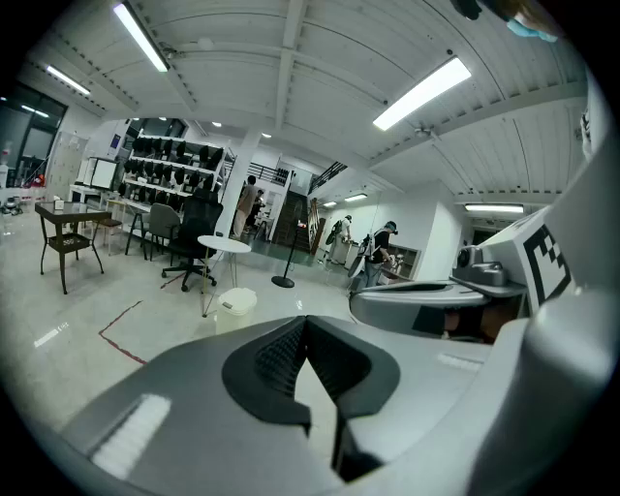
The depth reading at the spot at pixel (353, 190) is 4.8 meters.
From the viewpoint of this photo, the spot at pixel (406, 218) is 3.0 meters away.
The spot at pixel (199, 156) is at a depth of 1.9 meters.
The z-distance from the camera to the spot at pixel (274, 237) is 4.6 meters.
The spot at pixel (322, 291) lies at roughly 2.6 meters from the camera.
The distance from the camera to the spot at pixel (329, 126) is 2.1 meters.
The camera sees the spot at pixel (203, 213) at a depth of 1.6 meters.
